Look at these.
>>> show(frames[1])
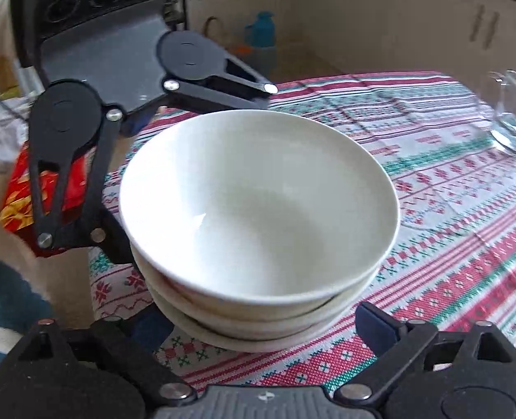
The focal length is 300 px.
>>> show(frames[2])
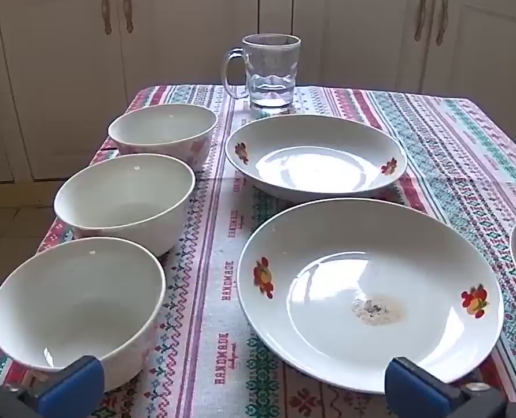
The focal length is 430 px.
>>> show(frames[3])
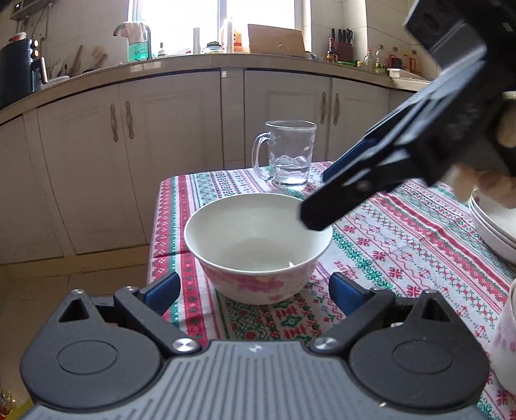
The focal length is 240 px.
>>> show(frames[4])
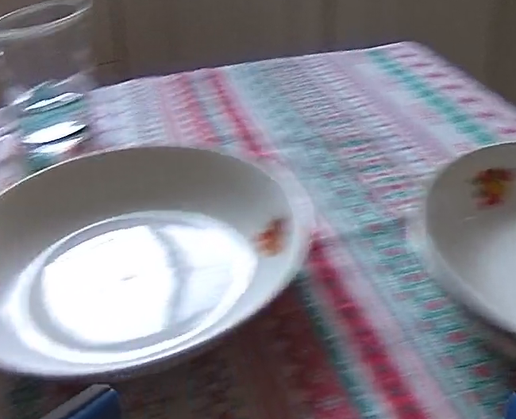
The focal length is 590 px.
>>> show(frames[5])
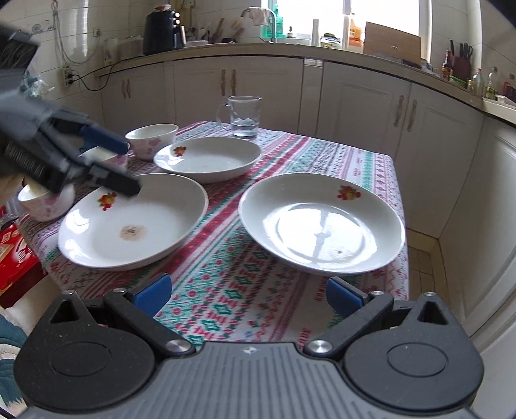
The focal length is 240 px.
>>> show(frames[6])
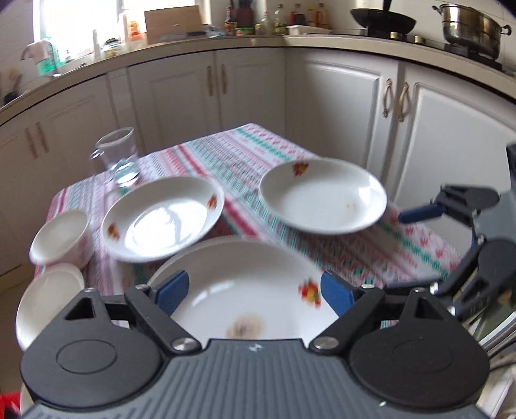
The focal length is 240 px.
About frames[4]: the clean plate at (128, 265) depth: 30 centimeters
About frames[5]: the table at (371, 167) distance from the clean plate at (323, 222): 25 centimeters
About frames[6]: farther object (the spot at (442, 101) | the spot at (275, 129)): The spot at (275, 129)
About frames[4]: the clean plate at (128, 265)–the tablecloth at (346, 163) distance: 16 centimeters
